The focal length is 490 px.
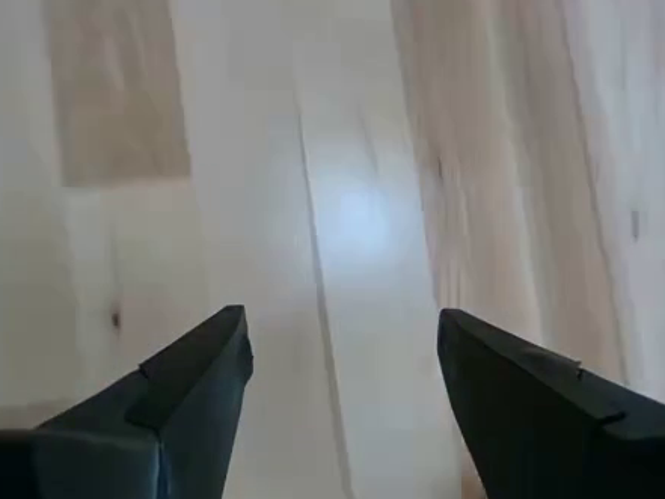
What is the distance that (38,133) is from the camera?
0.554ft

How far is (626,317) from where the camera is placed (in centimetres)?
21.1

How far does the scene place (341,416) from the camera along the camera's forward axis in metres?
0.19

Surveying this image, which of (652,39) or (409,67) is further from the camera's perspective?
(652,39)

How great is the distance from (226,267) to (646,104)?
0.19m

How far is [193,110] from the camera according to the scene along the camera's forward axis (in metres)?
0.18

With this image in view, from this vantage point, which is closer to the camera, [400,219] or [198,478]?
[198,478]

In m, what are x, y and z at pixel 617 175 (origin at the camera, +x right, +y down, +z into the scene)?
(0.120, -0.031, 0.213)

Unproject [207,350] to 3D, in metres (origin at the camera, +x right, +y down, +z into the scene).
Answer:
(-0.021, 0.017, 0.080)

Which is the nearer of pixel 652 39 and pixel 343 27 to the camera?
pixel 343 27

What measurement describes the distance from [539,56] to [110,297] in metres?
0.20

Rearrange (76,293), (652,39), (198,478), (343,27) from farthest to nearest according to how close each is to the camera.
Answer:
(652,39)
(343,27)
(76,293)
(198,478)

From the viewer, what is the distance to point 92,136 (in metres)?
0.17

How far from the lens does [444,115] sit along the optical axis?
0.20 m

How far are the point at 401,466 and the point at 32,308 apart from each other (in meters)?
0.15

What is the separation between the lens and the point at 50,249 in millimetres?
168

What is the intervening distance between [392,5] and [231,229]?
0.367 ft

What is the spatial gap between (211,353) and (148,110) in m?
0.13

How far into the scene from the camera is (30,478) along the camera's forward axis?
34mm

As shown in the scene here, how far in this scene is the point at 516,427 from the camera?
0.255 ft

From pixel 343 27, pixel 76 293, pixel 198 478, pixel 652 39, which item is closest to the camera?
pixel 198 478

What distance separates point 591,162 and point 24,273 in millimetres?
227

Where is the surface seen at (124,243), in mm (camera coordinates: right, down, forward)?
(-76, -2, 173)
